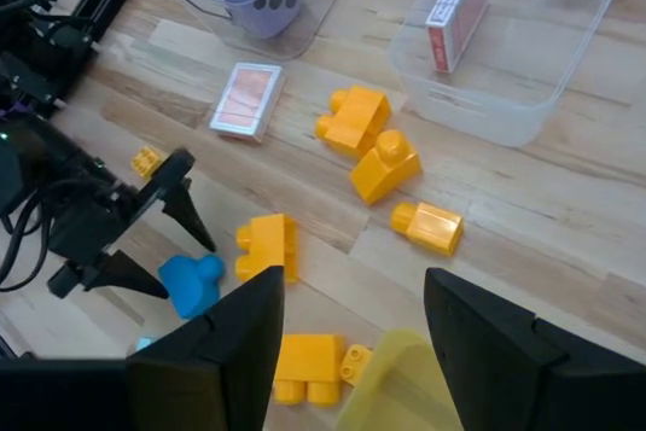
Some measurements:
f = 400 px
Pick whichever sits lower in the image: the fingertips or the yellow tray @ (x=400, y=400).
the yellow tray @ (x=400, y=400)
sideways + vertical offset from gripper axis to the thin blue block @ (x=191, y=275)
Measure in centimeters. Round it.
left: 14, down: 14
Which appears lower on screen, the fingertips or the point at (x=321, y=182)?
the fingertips
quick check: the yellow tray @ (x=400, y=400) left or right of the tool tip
right
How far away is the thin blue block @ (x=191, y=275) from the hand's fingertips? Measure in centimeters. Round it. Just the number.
33
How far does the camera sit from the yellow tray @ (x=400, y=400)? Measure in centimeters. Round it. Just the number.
33
